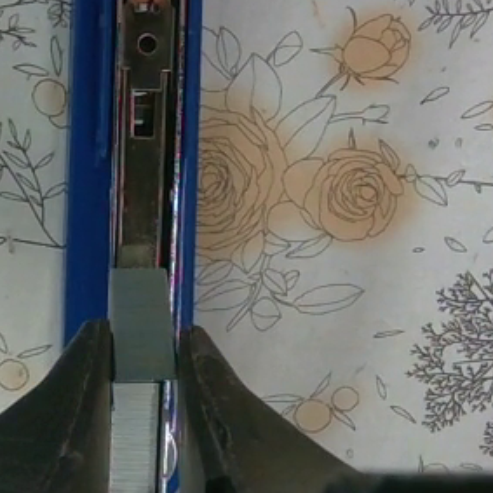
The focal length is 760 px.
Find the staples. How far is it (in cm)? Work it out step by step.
Location: (143, 312)
Opposite edges: (110, 325), (173, 325)
Size in pixels = 173 − 110 = 63 px
Physical size ≈ 1.2 cm
Distance = focal length × physical size ÷ size in pixels = 760 × 1.2 ÷ 63 = 14.5 cm
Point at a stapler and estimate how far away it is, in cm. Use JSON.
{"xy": [154, 33], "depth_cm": 16.1}
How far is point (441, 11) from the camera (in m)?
0.202
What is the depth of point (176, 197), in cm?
16.8
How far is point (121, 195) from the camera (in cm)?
16.5
